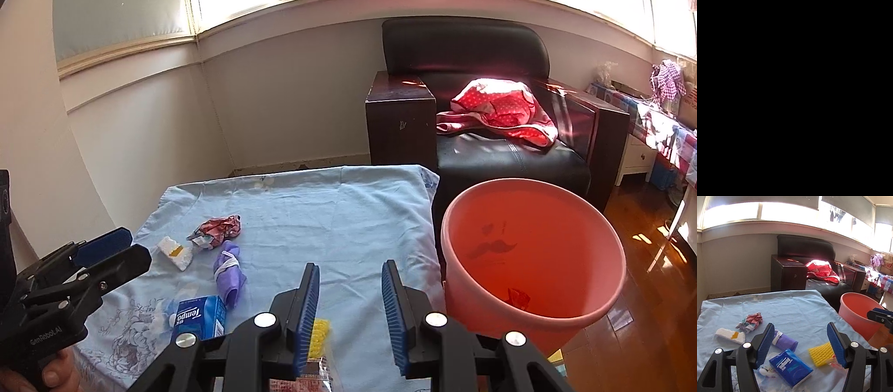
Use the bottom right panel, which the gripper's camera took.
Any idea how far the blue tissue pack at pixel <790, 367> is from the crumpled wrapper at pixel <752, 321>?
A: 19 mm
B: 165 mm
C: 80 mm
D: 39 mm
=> B
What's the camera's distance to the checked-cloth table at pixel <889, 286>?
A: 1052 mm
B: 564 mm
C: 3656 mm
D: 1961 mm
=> A
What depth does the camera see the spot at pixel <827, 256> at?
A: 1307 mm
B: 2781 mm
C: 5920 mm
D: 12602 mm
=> A
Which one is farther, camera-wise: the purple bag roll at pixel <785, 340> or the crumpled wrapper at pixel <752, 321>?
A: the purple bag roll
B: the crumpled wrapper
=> B
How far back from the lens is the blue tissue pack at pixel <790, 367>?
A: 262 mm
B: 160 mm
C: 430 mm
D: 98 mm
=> B
